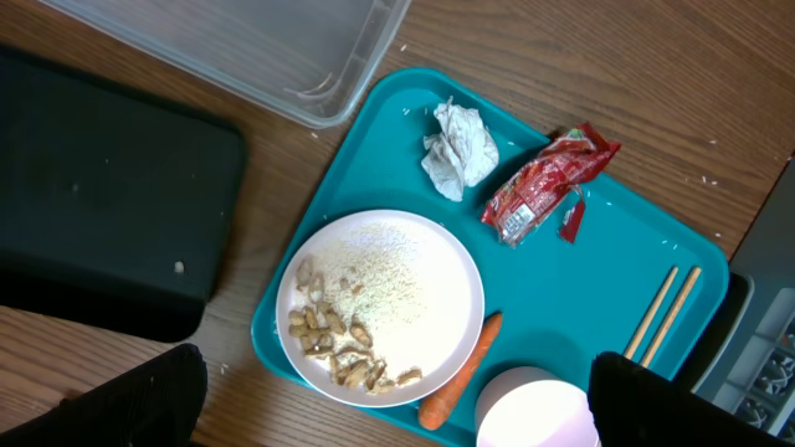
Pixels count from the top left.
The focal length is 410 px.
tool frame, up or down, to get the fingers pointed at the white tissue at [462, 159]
It's down in the gripper's frame.

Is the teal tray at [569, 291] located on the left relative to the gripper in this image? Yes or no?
No

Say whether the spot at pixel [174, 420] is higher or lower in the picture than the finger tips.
In the picture, the spot at pixel [174, 420] appears lower than the finger tips.

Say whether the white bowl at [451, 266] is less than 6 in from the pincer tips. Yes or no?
No

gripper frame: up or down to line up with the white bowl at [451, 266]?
Move down.

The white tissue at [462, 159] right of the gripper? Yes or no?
Yes

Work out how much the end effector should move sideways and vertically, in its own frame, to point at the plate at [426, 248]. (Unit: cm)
It's 2.5 cm right and 10.9 cm down.

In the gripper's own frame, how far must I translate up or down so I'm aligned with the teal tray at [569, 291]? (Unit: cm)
The gripper should go 16.4 cm down.

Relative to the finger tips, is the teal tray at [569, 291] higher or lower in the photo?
The teal tray at [569, 291] is higher in the photo.

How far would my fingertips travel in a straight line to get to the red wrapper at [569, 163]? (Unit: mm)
312 mm in a straight line.

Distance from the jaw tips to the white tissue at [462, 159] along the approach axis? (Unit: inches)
It's 9.7 in.

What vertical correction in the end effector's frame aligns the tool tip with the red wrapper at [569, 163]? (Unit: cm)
It's 3.5 cm down.

